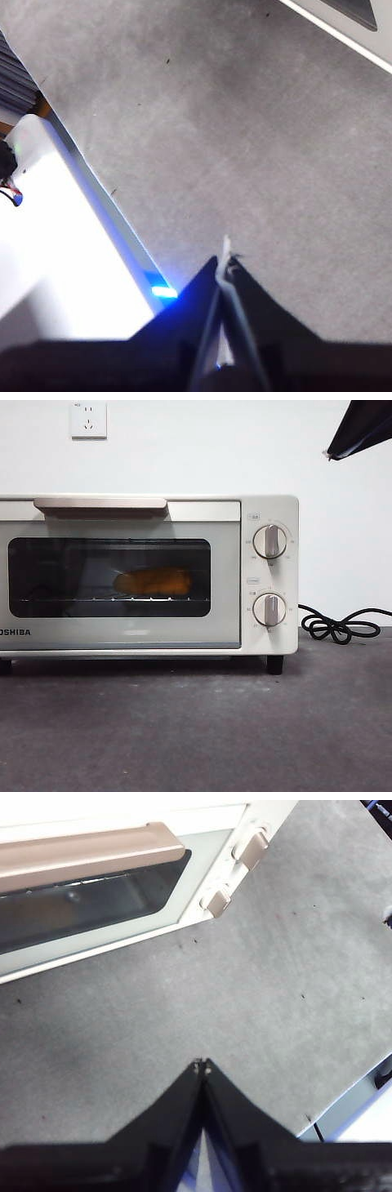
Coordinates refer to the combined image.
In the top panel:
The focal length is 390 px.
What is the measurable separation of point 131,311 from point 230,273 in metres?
0.307

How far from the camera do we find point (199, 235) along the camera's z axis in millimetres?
377

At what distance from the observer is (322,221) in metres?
0.316

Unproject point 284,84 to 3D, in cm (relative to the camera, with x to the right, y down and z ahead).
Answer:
(8.3, -10.4, 36.0)

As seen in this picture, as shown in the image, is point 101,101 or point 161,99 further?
point 101,101

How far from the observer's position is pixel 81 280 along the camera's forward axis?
43.9 cm

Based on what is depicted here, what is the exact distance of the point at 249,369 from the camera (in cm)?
8.2

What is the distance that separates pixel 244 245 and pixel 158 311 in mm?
112

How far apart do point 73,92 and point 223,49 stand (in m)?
0.217

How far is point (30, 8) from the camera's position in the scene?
61.0 centimetres

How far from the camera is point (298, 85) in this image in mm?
352

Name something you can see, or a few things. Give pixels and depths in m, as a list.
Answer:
- blue light [164, 292]: 0.395 m

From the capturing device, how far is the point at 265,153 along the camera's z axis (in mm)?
357

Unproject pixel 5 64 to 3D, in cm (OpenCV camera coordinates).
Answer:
(-81.4, -56.7, 173.5)

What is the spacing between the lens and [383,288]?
28.3cm

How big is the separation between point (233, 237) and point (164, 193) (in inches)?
3.66

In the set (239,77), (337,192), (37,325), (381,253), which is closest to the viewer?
(381,253)

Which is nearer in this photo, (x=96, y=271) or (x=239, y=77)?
(x=239, y=77)
